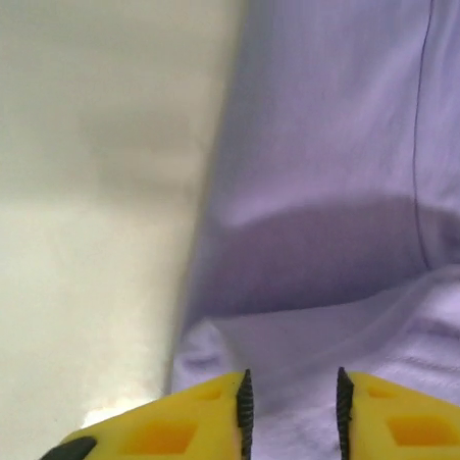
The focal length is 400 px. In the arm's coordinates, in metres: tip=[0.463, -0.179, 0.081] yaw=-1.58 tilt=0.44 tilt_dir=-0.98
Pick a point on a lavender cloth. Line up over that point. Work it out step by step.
Lavender cloth: at (413, 176)
Spot straight below the gripper: (258, 340)
Gap right in the picture ≈ 0.073 m
Gap up in the picture ≈ 0.046 m
Picture right, in the arm's axes = (cos(yaw), sin(yaw)) = (cos(-1.58), sin(-1.58)) = (-0.009, -1.000)
Picture up, in the arm's axes = (-sin(yaw), cos(yaw)) = (1.000, -0.009)
Move = gap right × picture right + gap up × picture up = 0.073 × (-0.009, -1.000) + 0.046 × (1.000, -0.009) = (0.045, -0.073) m
Target = tip + move = (0.463, -0.179) + (0.045, -0.073) = (0.508, -0.252) m
Distance to move = √(0.045² + (-0.073)²) = 0.086 m
Lined up already (within 0.02 m)? 0.086 ≥ 0.02, so no
